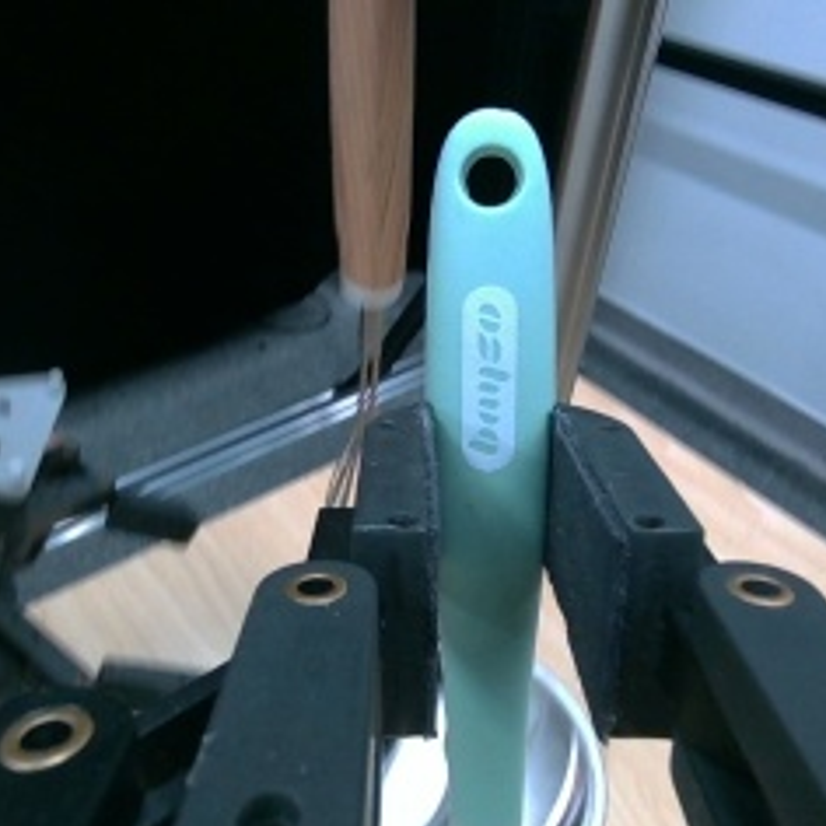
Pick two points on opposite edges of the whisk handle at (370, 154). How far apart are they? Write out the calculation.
Real size ≈ 1.7 cm
Edge pixels: (334, 154), (411, 154)
Size in pixels = 411 − 334 = 77 px
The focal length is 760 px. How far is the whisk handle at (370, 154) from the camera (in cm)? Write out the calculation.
Distance from the camera = focal length × real size ÷ size in pixels = 760 × 1.7 ÷ 77 = 16.8 cm
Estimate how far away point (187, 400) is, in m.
1.565
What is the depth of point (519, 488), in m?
0.107
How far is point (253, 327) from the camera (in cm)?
166.8
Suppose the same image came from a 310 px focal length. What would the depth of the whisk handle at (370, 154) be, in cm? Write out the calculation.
Distance from the camera = focal length × real size ÷ size in pixels = 310 × 1.7 ÷ 77 = 6.8 cm
